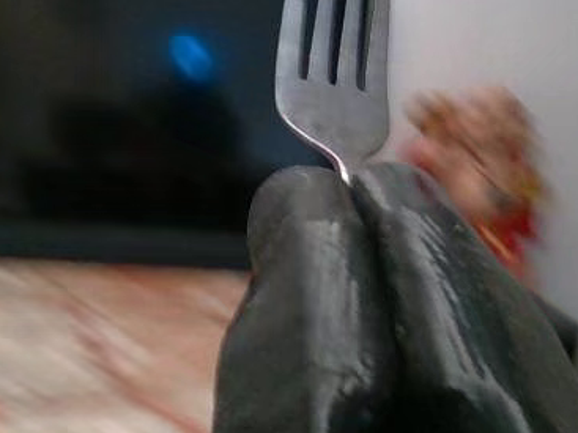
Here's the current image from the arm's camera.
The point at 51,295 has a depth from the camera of 78.0 cm.
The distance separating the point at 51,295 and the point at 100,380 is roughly 28.3 cm.
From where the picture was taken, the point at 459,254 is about 6.9 cm away.
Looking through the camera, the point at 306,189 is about 8.5 cm away.
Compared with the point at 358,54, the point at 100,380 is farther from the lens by 41.5 cm.
